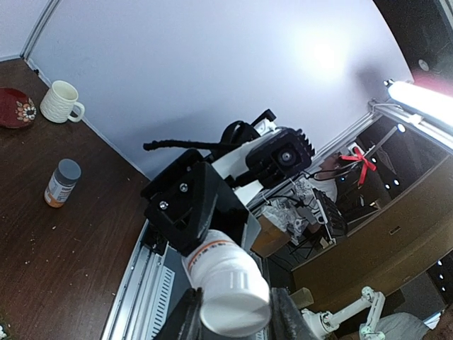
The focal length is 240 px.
Which would be the incorrect pick if the instruction was 'take the one on the left in this view', the bottle near [66, 173] or the white cap near [235, 311]? Answer: the white cap
Would light from a torch held at the white cap near [235, 311] have to travel right or left across the picture to reach the bottle near [66, 173]? Answer: left
